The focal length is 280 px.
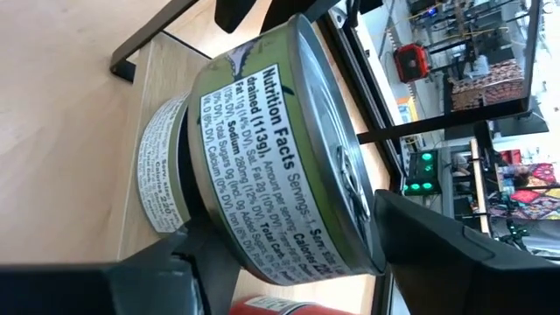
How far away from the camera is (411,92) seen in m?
3.92

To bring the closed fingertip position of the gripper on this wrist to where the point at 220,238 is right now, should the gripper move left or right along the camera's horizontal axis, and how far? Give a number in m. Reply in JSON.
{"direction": "left", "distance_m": 0.026}

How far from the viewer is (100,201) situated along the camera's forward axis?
0.459ft

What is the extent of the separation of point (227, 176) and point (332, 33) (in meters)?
0.35

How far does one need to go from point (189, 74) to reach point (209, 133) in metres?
0.07

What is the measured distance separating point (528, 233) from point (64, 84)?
13.554 feet

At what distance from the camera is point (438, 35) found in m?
4.09

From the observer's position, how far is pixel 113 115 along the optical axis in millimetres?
151

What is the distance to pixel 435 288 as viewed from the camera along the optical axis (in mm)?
70

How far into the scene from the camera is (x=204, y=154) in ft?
0.27

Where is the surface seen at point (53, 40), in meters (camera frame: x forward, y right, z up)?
(0.135, -0.107, 0.055)

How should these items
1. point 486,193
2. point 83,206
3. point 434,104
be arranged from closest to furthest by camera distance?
point 83,206 < point 486,193 < point 434,104

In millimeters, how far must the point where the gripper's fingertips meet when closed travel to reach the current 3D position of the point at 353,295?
274

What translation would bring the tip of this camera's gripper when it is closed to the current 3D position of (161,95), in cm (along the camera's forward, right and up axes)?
(1.7, -6.3, 4.6)

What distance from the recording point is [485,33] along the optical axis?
11.553 feet

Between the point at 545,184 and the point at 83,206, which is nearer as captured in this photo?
the point at 83,206

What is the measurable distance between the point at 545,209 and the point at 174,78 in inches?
165.35

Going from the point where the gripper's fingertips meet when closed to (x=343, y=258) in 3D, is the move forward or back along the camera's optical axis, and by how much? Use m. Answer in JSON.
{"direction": "back", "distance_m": 0.029}

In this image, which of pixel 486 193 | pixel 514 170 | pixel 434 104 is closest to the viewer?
pixel 486 193

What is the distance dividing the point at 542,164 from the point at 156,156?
167.09 inches

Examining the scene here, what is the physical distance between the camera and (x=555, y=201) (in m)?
3.04

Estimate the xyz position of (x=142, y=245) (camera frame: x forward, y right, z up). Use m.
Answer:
(0.110, -0.053, -0.034)

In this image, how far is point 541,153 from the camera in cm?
312.1

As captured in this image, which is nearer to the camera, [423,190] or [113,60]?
[113,60]

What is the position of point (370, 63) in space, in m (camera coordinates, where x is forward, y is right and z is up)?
(0.507, 0.165, 0.167)

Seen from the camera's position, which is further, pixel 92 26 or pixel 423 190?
pixel 423 190

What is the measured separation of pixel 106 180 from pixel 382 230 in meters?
0.13
